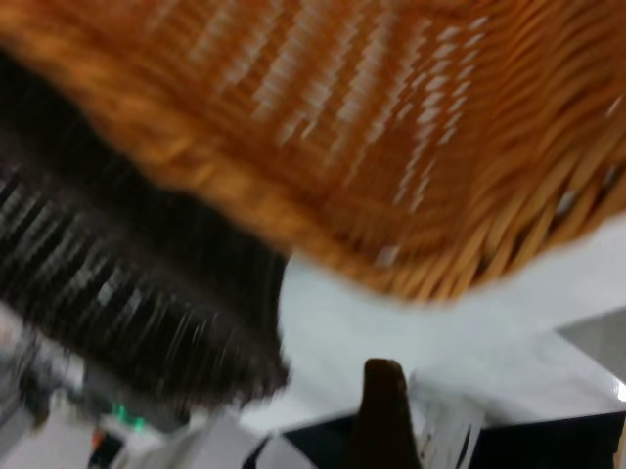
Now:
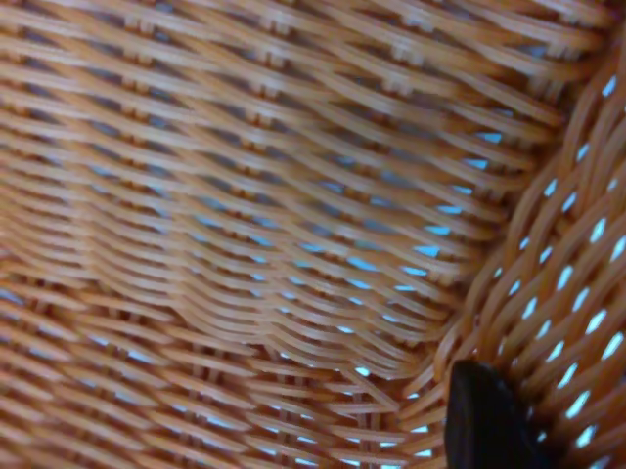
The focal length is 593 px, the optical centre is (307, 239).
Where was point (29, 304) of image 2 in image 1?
out of view
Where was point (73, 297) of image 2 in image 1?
out of view
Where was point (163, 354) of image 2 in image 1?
out of view
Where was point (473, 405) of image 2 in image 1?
on the gripper
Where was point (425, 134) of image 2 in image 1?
out of view
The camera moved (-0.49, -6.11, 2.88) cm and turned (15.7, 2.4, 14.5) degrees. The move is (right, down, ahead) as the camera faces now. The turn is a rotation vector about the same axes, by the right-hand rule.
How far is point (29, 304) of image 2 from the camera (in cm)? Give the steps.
In image 1: out of view, so can't triangulate
Depth by eye ≈ 18.7 cm
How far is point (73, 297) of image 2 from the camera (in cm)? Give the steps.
In image 1: out of view, so can't triangulate
Depth by eye ≈ 18.5 cm
